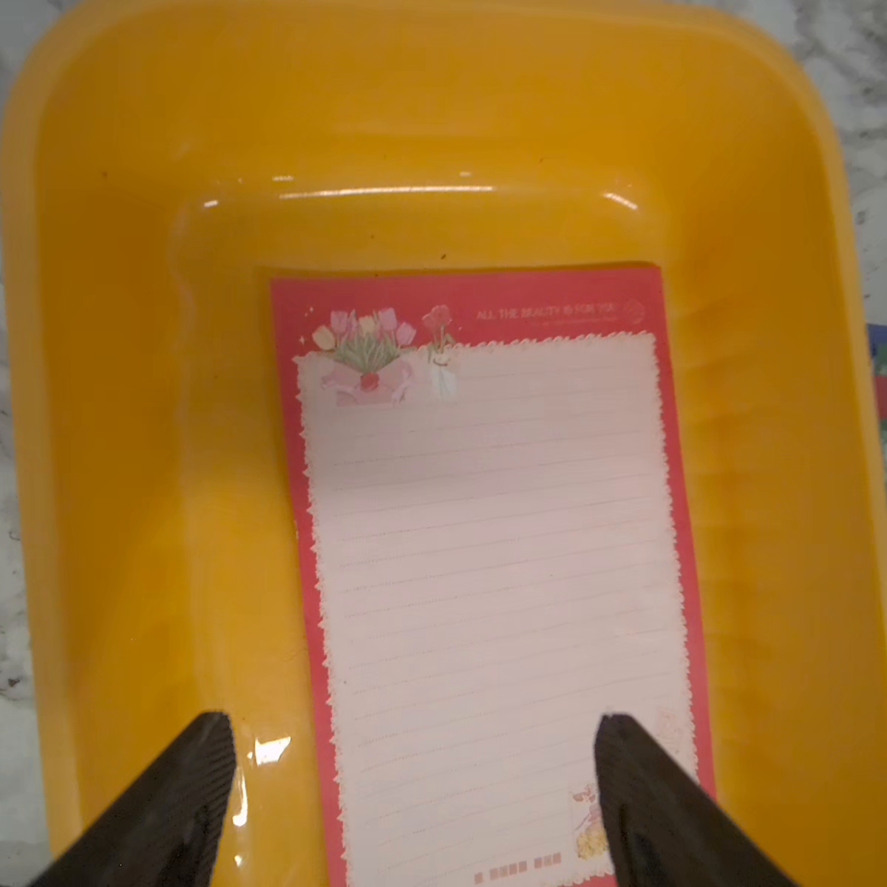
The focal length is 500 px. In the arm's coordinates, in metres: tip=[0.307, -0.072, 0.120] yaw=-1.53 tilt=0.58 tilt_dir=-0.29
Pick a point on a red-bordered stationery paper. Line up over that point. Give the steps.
Red-bordered stationery paper: at (483, 417)
Going straight down, the gripper lands at: (357, 614)
Offset right in the image ≈ 0.051 m
Offset up in the image ≈ 0.072 m
Image right, in the arm's axes = (cos(yaw), sin(yaw)) = (cos(-1.53), sin(-1.53)) = (0.041, -0.999)
Image up, in the arm's axes = (-sin(yaw), cos(yaw)) = (0.999, 0.041)
Move = offset right · image right + offset up · image up = 0.051 · (0.041, -0.999) + 0.072 · (0.999, 0.041) = (0.074, -0.048) m
New position = tip + move = (0.307, -0.072) + (0.074, -0.048) = (0.381, -0.120) m
Distance to move = √(0.074² + (-0.048)²) = 0.088 m
Lined up to begin with (within 0.02 m)? 0.088 ≥ 0.02, so no
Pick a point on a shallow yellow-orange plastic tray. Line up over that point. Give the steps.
Shallow yellow-orange plastic tray: at (227, 140)
Going straight down, the gripper lands at: (357, 614)
Offset right in the image ≈ -0.047 m
Offset up in the image ≈ 0.153 m
Image right, in the arm's axes = (cos(yaw), sin(yaw)) = (cos(-1.53), sin(-1.53)) = (0.041, -0.999)
Image up, in the arm's axes = (-sin(yaw), cos(yaw)) = (0.999, 0.041)
Move = offset right · image right + offset up · image up = -0.047 · (0.041, -0.999) + 0.153 · (0.999, 0.041) = (0.151, 0.053) m
New position = tip + move = (0.307, -0.072) + (0.151, 0.053) = (0.458, -0.019) m
Distance to move = √(0.151² + 0.053²) = 0.160 m
Lined up to begin with (within 0.02 m)? 0.160 ≥ 0.02, so no
